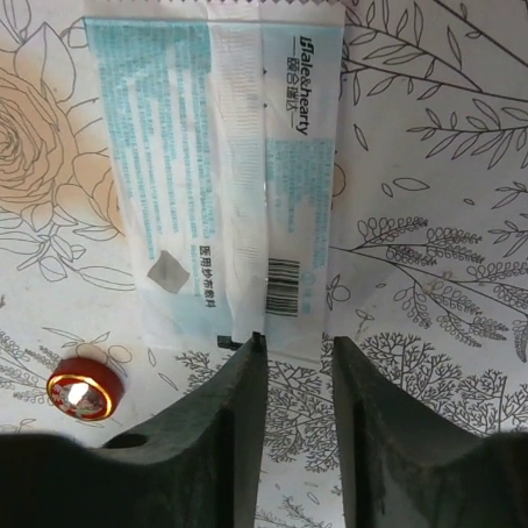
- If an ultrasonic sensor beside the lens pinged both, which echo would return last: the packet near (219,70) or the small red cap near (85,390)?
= the small red cap
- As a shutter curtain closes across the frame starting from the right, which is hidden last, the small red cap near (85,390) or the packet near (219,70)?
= the small red cap
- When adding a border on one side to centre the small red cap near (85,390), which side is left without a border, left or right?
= right
